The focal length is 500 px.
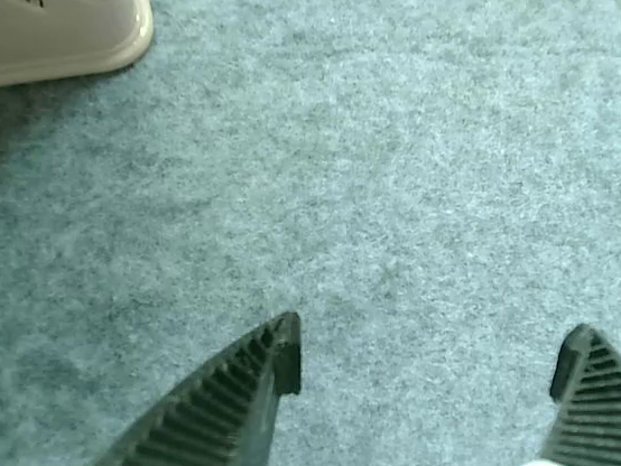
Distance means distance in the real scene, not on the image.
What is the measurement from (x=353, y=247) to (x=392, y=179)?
1.12 inches

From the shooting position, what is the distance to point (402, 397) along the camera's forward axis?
15.7 cm

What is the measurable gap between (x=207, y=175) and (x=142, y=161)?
0.070 feet

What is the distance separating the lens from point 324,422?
15.5cm

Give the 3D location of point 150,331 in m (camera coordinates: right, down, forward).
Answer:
(-0.048, 0.030, 0.158)

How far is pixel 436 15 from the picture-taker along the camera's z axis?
194mm

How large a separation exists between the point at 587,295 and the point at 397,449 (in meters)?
0.085

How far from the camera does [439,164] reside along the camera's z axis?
7.01 inches

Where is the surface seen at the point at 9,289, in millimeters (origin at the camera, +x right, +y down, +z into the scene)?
(-90, 17, 158)

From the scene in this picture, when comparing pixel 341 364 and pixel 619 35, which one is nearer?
pixel 341 364

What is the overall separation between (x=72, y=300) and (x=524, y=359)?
14.4 centimetres

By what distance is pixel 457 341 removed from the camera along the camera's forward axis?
0.163 metres

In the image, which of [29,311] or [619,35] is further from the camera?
[619,35]

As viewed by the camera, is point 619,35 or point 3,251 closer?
point 3,251

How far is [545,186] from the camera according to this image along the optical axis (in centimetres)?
18.0

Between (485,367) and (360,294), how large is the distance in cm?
4.8

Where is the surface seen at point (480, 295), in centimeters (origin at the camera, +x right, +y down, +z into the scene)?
(5.7, 2.1, 16.8)

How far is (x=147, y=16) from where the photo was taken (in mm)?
182

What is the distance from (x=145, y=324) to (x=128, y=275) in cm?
1.6

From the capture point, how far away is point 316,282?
0.164 meters

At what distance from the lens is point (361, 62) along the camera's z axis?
0.617 ft
